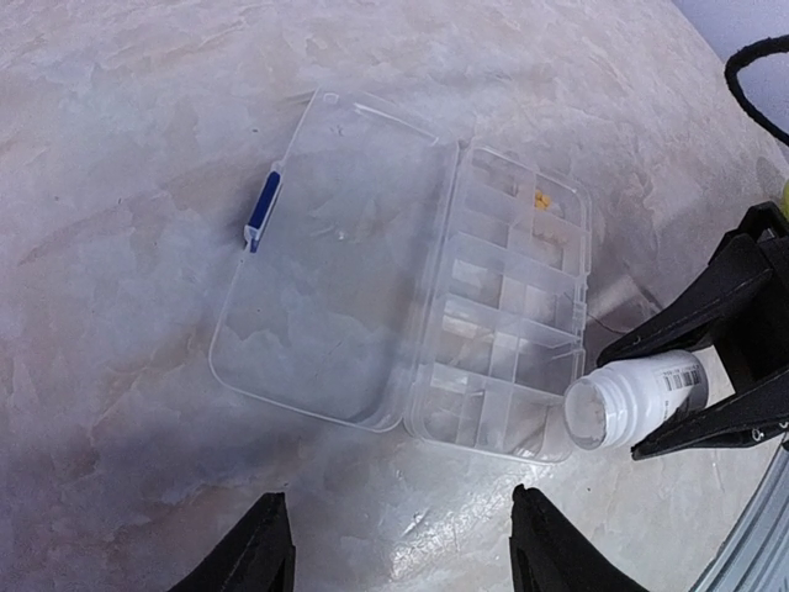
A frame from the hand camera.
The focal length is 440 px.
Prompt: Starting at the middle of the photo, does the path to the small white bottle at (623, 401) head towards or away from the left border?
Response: away from

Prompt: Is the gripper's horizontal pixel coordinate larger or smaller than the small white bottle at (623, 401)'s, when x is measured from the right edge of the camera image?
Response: larger

